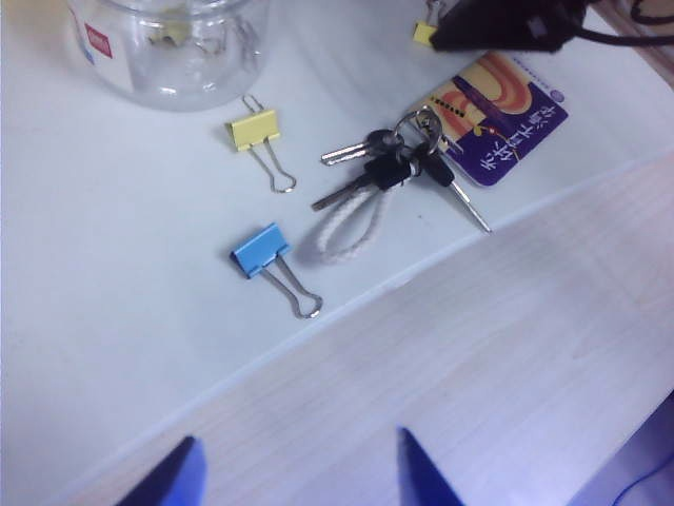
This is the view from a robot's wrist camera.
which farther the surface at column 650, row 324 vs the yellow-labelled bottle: no yellow-labelled bottle visible
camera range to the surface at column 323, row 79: 11.5 inches
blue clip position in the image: column 258, row 250
